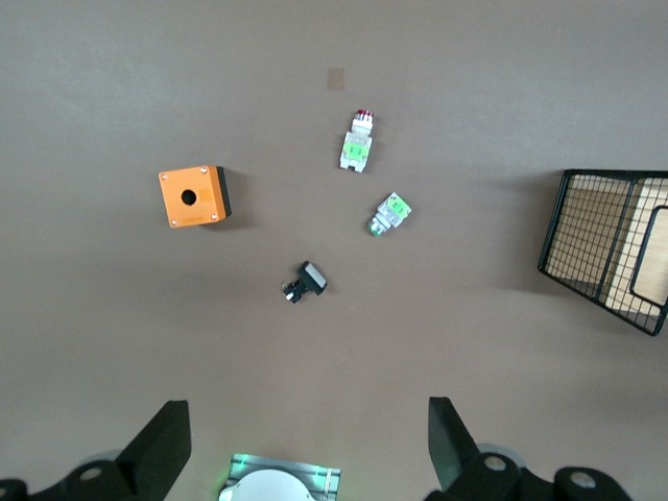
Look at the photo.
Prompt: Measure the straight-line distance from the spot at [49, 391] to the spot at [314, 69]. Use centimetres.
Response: Best guess: 70.7 cm.

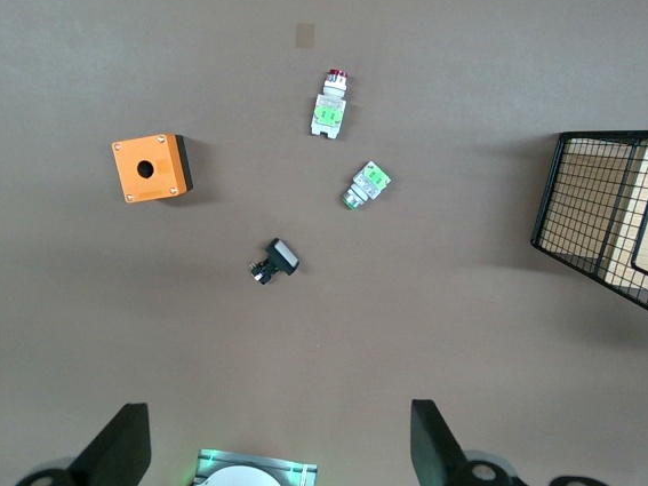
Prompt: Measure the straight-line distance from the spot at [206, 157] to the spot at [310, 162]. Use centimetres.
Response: Best guess: 14.4 cm.

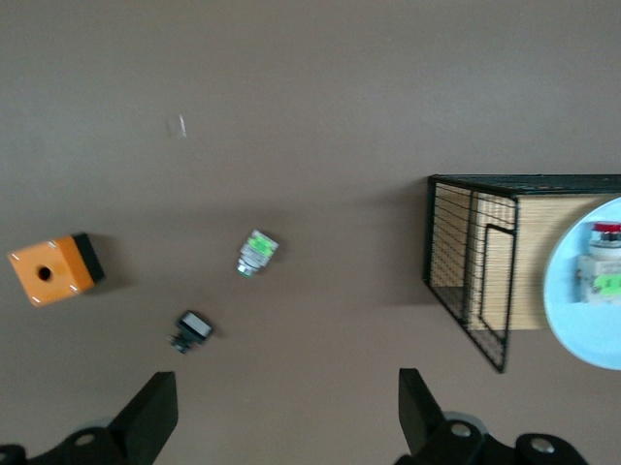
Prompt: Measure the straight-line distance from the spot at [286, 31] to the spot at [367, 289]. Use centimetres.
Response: Best guess: 37.5 cm.

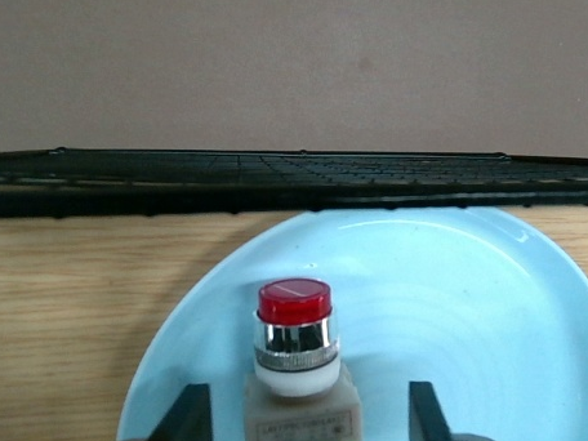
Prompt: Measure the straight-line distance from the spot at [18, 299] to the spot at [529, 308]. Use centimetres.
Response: Best guess: 18.5 cm.

